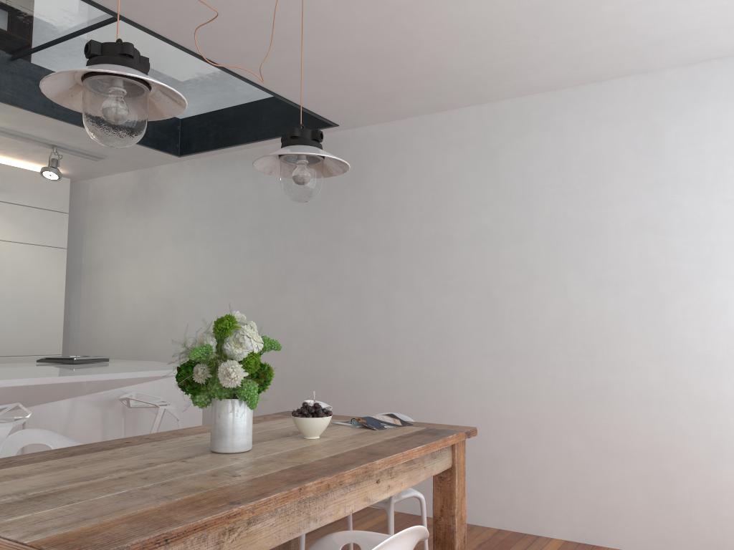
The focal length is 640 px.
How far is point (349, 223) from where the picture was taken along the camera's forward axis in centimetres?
432

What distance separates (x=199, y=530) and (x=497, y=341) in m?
2.68

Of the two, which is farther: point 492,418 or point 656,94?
point 492,418

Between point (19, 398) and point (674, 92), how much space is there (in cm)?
372

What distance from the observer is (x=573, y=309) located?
3501 mm

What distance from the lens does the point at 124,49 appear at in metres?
1.68

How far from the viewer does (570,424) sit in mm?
3459

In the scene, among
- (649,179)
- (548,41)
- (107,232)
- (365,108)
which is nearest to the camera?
(548,41)

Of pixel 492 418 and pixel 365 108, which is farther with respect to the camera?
pixel 365 108

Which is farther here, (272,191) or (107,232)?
(107,232)

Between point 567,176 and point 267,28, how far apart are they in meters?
1.81

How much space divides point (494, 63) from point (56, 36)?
98.4 inches

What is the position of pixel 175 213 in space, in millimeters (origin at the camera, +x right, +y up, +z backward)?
(-1566, 508, -5211)

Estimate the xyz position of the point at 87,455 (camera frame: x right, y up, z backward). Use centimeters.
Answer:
(-85, -55, -193)

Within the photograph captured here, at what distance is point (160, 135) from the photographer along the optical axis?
4896 mm

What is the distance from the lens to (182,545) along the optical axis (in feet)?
4.27

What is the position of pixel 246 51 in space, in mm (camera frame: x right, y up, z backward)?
(-598, 1116, -3168)

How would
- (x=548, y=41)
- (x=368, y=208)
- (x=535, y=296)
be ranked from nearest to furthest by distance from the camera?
(x=548, y=41) → (x=535, y=296) → (x=368, y=208)

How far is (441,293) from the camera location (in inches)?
154

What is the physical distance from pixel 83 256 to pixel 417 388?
3.55 metres

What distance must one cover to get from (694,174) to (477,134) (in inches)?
48.5

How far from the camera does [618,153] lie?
3443mm

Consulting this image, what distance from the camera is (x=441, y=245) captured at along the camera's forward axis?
13.0 feet
